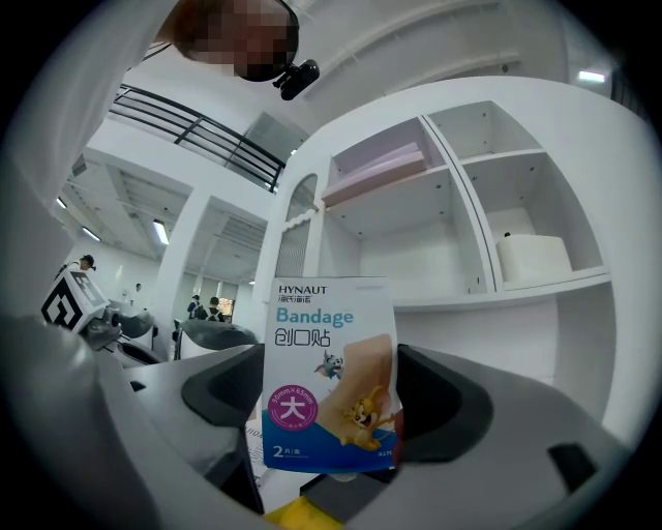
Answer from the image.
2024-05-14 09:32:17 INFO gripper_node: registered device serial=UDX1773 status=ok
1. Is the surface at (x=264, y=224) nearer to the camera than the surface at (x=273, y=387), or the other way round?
surface at (x=273, y=387)
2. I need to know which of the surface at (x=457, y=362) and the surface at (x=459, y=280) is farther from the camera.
surface at (x=459, y=280)
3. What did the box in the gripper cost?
I can't tell its price from the photo.
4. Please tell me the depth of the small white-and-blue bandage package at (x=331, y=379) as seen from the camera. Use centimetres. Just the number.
7
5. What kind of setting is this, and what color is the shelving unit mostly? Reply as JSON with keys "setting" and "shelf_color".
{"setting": "indoor", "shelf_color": "white"}
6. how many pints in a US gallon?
8 pints
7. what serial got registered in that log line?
The registered serial is UDX1773.
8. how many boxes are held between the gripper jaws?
just one
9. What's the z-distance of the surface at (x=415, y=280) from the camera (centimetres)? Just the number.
50
